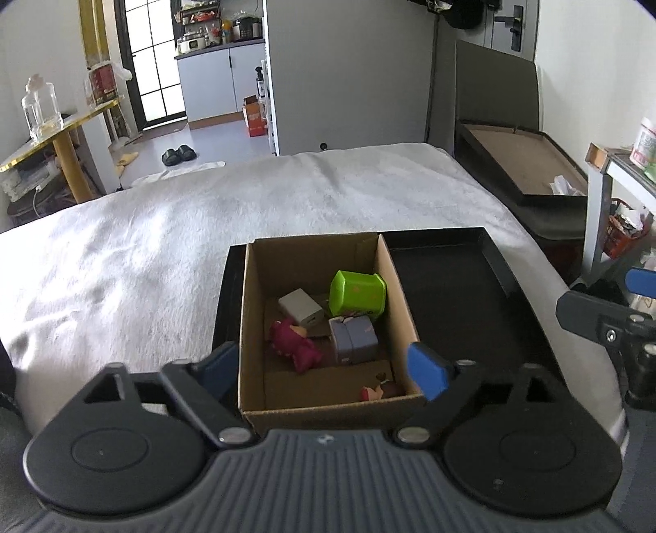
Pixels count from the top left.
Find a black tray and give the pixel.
(463,295)

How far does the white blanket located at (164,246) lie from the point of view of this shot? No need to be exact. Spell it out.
Five hundred four millimetres

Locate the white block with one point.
(300,311)

